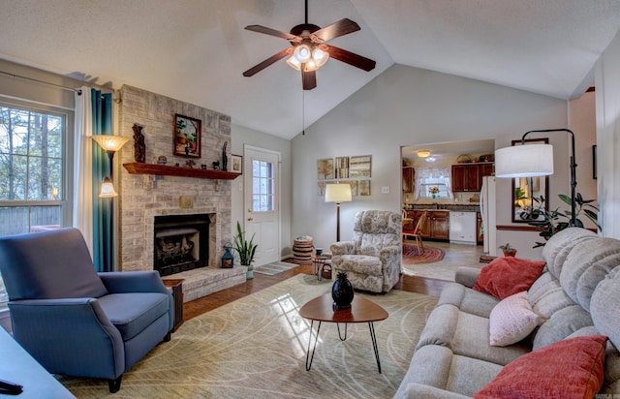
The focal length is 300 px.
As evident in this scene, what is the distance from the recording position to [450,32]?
311cm

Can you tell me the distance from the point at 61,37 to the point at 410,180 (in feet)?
26.7

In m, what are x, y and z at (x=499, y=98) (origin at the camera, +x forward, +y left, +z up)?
(4.25, -2.72, 1.46)

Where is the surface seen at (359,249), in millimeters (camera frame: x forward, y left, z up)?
(4441, -749, -749)

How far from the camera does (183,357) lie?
230 centimetres

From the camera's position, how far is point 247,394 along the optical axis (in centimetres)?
189

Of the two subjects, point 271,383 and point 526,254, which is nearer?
point 271,383

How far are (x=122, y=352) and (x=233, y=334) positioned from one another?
94cm

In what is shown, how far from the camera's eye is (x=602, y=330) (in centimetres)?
107

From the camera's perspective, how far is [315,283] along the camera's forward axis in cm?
430

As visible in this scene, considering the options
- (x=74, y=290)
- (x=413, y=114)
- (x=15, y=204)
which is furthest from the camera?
(x=413, y=114)

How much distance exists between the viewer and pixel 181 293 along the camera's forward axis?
294 cm

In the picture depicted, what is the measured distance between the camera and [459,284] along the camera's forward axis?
2.80m

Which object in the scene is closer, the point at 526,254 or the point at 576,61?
the point at 576,61

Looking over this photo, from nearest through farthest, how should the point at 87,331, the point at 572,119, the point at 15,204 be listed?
1. the point at 87,331
2. the point at 15,204
3. the point at 572,119

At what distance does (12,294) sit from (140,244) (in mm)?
1512

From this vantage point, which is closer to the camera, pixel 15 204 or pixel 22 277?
pixel 22 277

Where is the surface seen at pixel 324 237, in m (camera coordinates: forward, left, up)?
(5.80, -0.28, -0.75)

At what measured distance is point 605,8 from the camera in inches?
79.8

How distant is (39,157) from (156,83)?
1412 millimetres

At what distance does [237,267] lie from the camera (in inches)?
174

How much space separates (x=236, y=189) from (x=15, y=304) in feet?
10.6

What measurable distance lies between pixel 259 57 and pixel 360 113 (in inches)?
88.4
